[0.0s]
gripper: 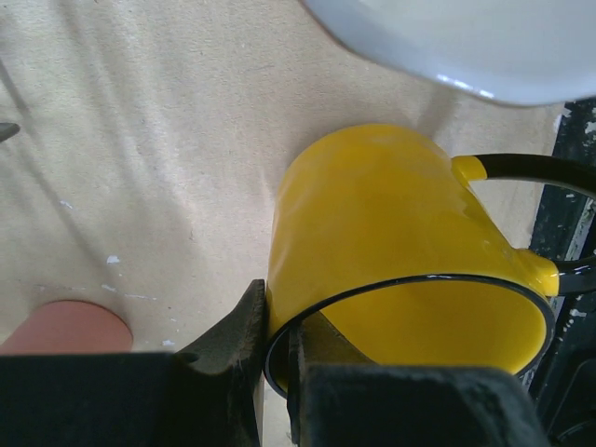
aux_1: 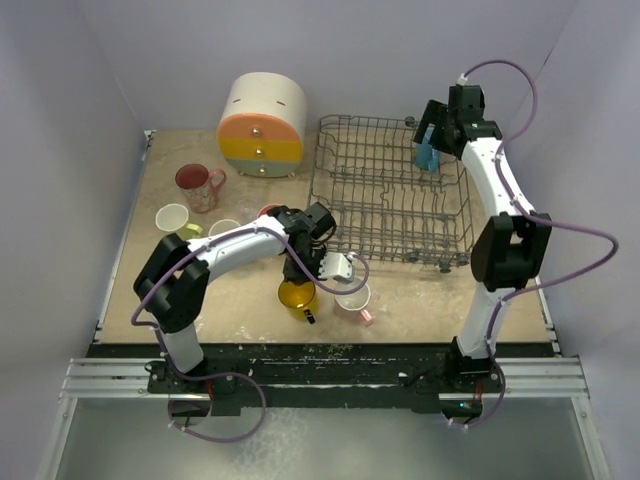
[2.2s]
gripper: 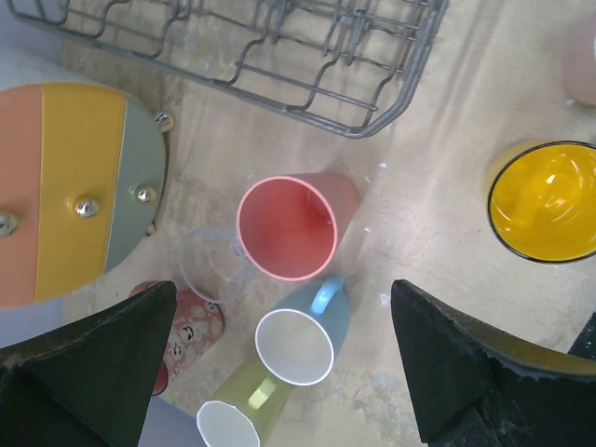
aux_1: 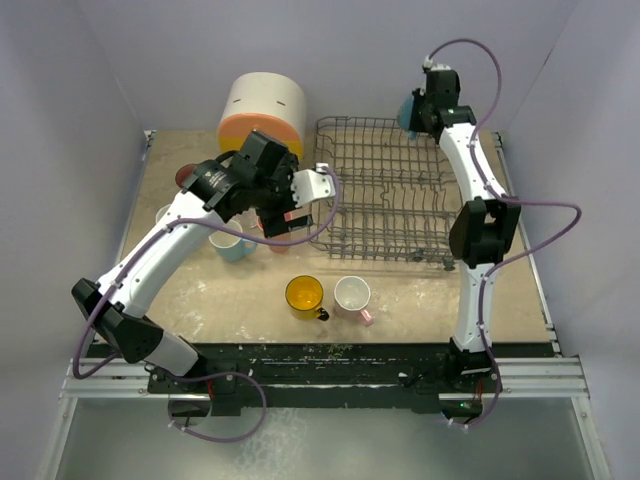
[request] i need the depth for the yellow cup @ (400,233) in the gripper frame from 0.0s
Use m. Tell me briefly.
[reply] About 0.098 m from the camera.
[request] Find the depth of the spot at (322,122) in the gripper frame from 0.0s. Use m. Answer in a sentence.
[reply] The spot at (322,122) in the gripper frame from 0.0s sits about 0.160 m away.
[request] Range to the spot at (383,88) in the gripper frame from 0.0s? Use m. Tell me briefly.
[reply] 0.153 m, roughly.
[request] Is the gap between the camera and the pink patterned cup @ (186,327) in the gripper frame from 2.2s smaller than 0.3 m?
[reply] No
